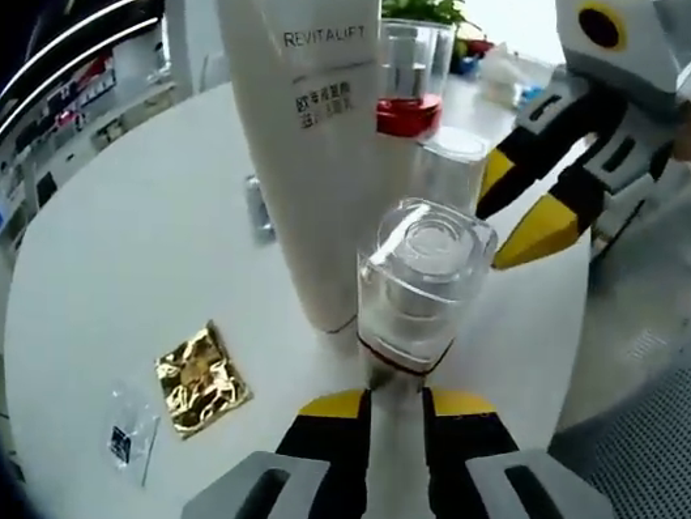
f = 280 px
Question: Estimate how far from the lens the point at (474,357) is. Give it in centimetres.
Answer: 15.5 cm

Question: Is the camera more than 40 cm away from the point at (170,340)? True or false?
Answer: false

Question: Quick one: depth of the point at (231,194) in centimetres?
Answer: 29.1 cm

Question: 23 cm — is the point at (425,96) closer than that to the camera? True or false?
Answer: true

Question: Where along the depth axis is the point at (515,110), counting from the camera in centimetres?
Answer: 52.4 cm

